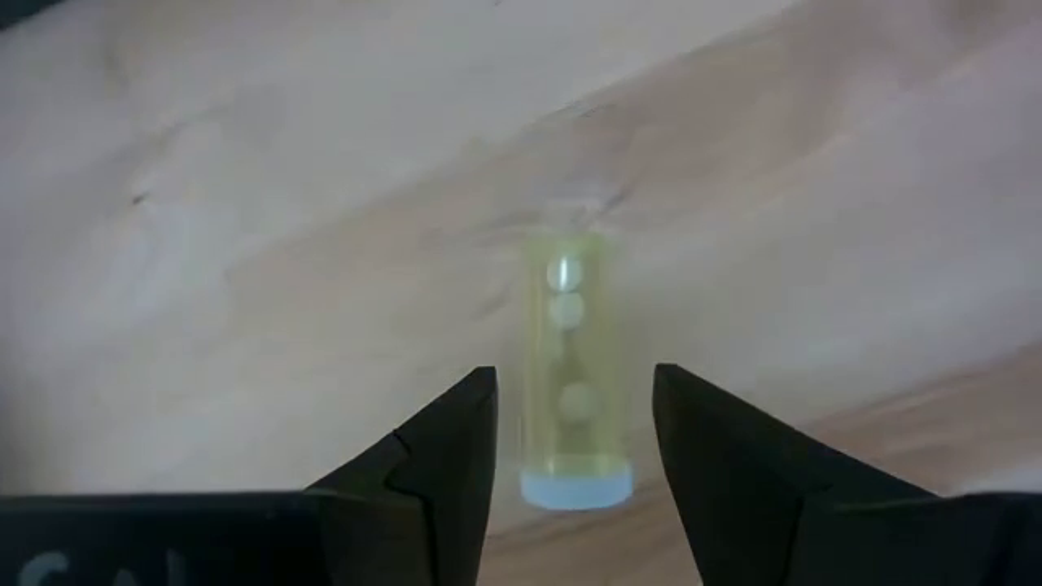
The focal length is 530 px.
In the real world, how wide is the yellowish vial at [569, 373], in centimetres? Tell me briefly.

The yellowish vial at [569, 373] is roughly 2.4 centimetres across.

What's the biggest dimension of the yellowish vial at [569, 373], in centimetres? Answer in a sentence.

The maximum extent of the yellowish vial at [569, 373] is roughly 7.2 centimetres.

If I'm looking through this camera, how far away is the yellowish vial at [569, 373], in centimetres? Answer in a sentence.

The distance between the camera and the yellowish vial at [569, 373] comes out to 13.9 centimetres.

